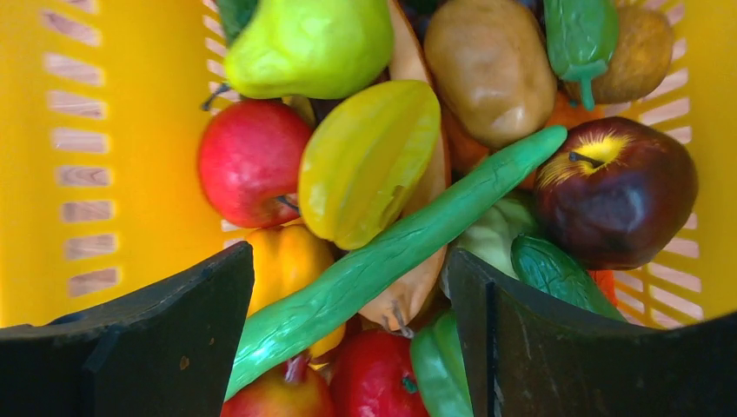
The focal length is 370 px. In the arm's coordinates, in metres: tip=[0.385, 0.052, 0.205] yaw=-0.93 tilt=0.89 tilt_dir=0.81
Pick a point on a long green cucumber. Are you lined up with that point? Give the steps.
Long green cucumber: pixel (298, 321)
Going straight down, the gripper lands at: (370, 241)
Offset right in the image ≈ -0.033 m
Offset up in the image ≈ -0.038 m
Image right, in the arm's axes = (cos(yaw), sin(yaw)) = (cos(-0.93), sin(-0.93)) = (0.598, -0.802)
Image up, in the arm's axes = (-sin(yaw), cos(yaw)) = (0.802, 0.598)
Move = offset right × image right + offset up × image up = -0.033 × (0.598, -0.802) + (-0.038) × (0.802, 0.598) = (-0.050, 0.004) m
Target = tip + move = (0.385, 0.052) + (-0.050, 0.004) = (0.335, 0.056) m
Length of the move = √((-0.050)² + 0.004²) = 0.050 m
Lined up (within 0.02 m)? 0.050 ≥ 0.02, so no
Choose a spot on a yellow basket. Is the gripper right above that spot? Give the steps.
Yellow basket: pixel (111, 69)
Going straight down, the gripper lands at: (370, 241)
Offset right in the image ≈ -0.118 m
Offset up in the image ≈ 0.084 m
Image right, in the arm's axes = (cos(yaw), sin(yaw)) = (cos(-0.93), sin(-0.93)) = (0.598, -0.802)
Image up, in the arm's axes = (-sin(yaw), cos(yaw)) = (0.802, 0.598)
Move = offset right × image right + offset up × image up = -0.118 × (0.598, -0.802) + 0.084 × (0.802, 0.598) = (-0.003, 0.145) m
Target = tip + move = (0.385, 0.052) + (-0.003, 0.145) = (0.382, 0.197) m
Length of the move = √((-0.003)² + 0.145²) = 0.145 m
Lined up (within 0.02 m)? 0.145 ≥ 0.02, so no
